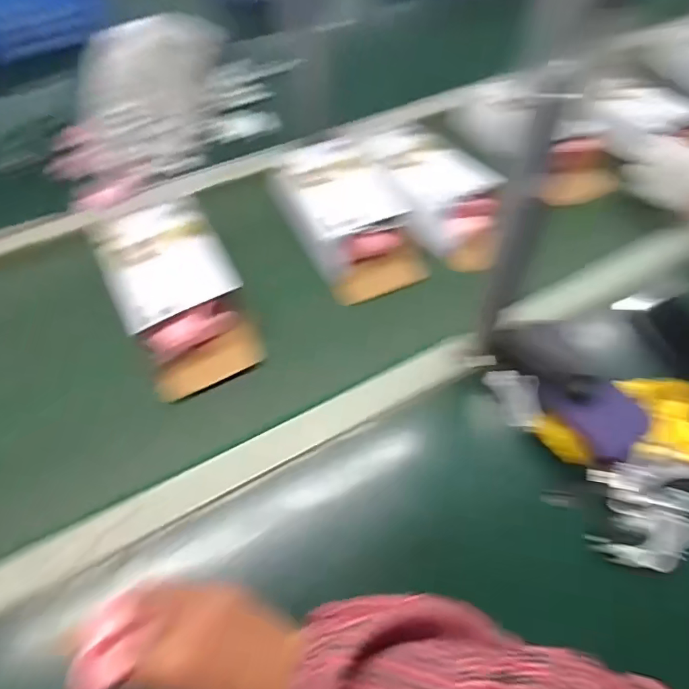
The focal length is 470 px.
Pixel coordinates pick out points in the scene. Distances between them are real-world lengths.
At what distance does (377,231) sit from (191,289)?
22.7 centimetres

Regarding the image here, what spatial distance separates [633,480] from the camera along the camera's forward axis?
0.413 metres

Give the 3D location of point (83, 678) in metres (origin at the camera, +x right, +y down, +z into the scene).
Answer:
(-0.187, 0.242, 0.356)

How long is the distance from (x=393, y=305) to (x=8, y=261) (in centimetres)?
57.0

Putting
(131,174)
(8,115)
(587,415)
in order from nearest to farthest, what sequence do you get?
(587,415)
(131,174)
(8,115)

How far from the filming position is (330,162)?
24.78 inches

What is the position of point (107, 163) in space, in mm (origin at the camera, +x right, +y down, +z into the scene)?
(-323, -250, 692)

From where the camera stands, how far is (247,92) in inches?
31.91

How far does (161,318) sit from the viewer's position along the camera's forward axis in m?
0.505

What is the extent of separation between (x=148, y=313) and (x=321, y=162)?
0.962 ft

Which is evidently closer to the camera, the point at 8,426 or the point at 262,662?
the point at 262,662

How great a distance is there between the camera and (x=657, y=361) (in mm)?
506

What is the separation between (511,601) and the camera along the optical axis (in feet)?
2.397

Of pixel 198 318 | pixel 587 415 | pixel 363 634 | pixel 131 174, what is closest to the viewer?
pixel 363 634

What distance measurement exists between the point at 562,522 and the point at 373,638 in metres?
0.503

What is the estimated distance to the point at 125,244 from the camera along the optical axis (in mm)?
574

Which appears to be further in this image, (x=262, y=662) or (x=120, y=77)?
(x=120, y=77)

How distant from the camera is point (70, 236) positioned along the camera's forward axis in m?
0.628

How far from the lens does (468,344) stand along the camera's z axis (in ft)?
1.652

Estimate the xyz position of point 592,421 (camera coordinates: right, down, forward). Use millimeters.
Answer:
(251, 77, 453)

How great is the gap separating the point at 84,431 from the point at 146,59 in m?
0.539

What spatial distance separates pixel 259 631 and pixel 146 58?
768 mm
